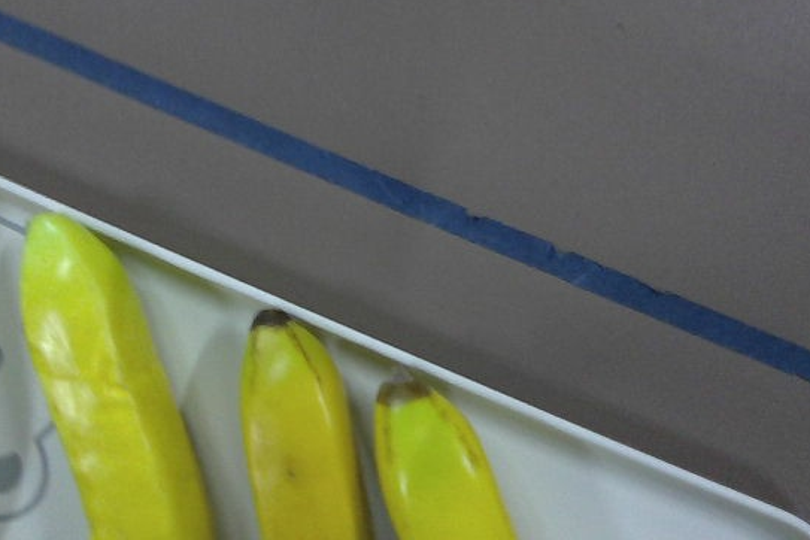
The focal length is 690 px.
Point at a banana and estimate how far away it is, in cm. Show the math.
Location: (123, 428)
Edges: (50, 402), (160, 364)
Size in the image = √((160 − 50)² + (402 − 364)²) = 116 px
Actual size ≈ 3.3 cm
Distance = focal length × actual size / size in the image = 690 × 3.3 / 116 = 19.6 cm
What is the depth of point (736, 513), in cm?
21.8
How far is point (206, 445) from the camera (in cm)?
22.7
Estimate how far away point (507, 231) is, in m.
0.235
